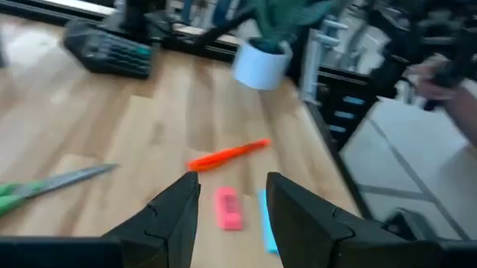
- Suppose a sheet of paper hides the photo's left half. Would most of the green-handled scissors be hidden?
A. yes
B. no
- A. yes
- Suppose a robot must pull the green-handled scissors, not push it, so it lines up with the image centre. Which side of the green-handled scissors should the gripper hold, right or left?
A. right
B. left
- A. right
